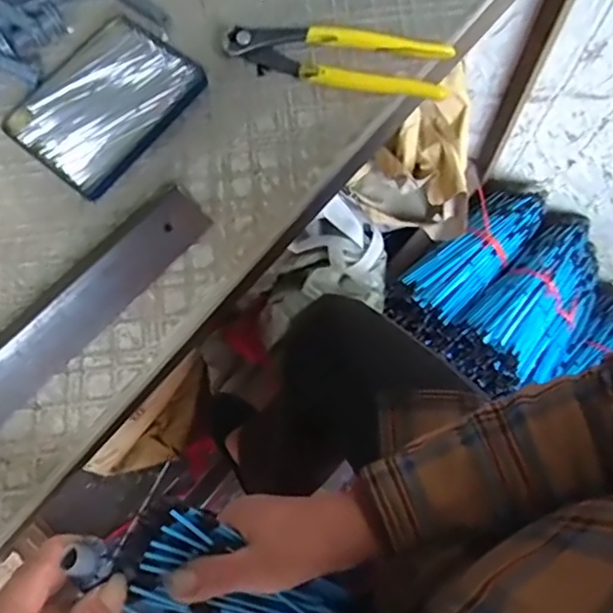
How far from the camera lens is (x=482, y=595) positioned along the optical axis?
269mm

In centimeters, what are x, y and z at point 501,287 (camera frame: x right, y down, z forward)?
(31.9, -3.0, 98.0)

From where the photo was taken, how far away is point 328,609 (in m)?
0.447

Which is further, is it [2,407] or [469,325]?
[469,325]

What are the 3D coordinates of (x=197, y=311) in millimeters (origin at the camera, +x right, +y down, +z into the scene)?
(-73, 4, 398)

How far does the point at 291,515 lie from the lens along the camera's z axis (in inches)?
14.32

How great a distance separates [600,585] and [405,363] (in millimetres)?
390

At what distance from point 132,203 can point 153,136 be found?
0.183 feet

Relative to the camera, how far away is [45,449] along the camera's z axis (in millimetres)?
373

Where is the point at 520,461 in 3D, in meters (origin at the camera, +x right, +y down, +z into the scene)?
(0.128, 0.093, 0.357)

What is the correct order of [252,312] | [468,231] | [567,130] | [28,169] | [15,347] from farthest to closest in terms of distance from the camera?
[252,312] > [468,231] > [567,130] > [28,169] > [15,347]

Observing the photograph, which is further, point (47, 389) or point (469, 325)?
point (469, 325)

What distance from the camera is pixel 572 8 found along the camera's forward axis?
29.27 inches

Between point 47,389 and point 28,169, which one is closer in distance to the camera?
point 47,389

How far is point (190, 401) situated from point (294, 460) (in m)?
0.365

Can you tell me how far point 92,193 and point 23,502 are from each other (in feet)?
0.689

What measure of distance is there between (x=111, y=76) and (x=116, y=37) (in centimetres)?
3.4

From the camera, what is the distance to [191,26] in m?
0.462

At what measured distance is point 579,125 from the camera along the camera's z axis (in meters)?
0.879

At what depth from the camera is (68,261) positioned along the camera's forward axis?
0.410 metres

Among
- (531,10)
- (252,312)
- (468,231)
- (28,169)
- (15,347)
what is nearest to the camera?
(15,347)

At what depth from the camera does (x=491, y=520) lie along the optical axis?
357 millimetres
